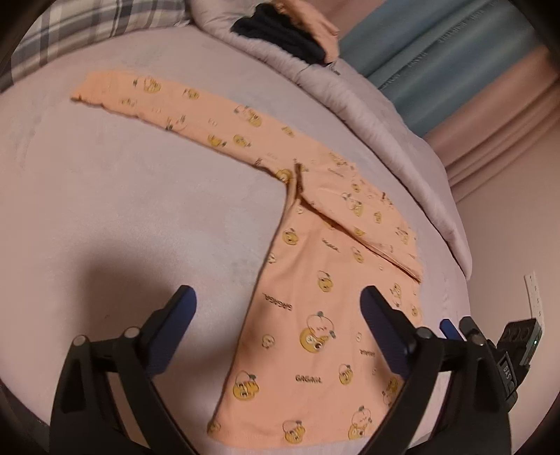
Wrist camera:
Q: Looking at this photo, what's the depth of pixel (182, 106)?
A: 242 millimetres
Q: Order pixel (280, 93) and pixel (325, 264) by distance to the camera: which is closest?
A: Pixel (325, 264)
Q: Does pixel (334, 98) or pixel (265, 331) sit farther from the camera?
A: Pixel (334, 98)
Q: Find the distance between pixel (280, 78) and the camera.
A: 477 millimetres
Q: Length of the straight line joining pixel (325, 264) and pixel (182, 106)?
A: 288 millimetres
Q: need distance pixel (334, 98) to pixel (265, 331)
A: 589 millimetres
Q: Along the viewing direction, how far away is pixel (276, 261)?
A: 217 millimetres
